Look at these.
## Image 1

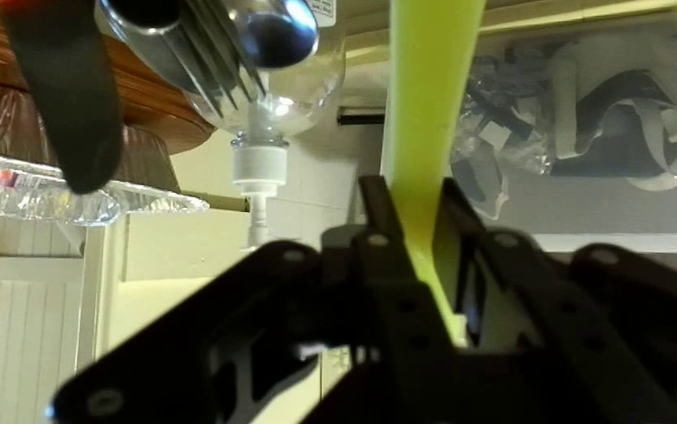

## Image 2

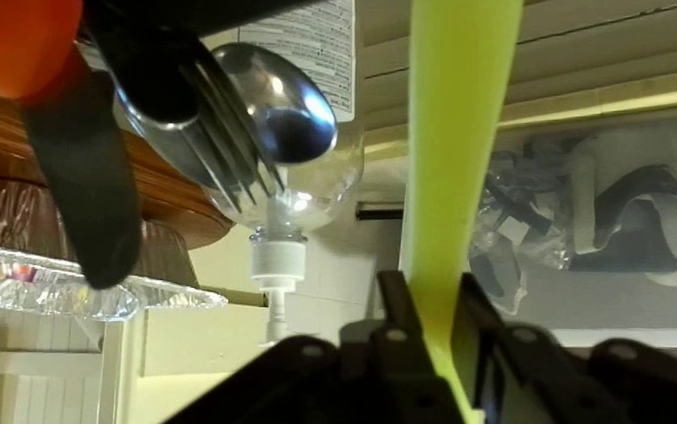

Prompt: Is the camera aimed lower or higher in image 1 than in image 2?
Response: lower

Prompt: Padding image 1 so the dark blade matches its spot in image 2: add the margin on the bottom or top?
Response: top

